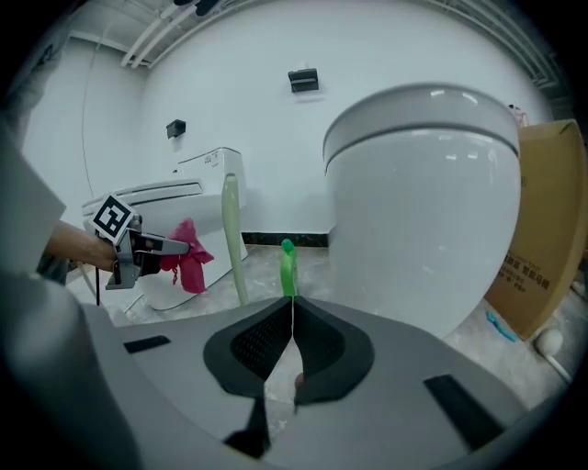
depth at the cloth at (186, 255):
248 millimetres.
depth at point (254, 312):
81 millimetres.
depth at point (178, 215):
373 millimetres.
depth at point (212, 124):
755 millimetres.
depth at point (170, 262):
229 millimetres.
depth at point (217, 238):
587 millimetres.
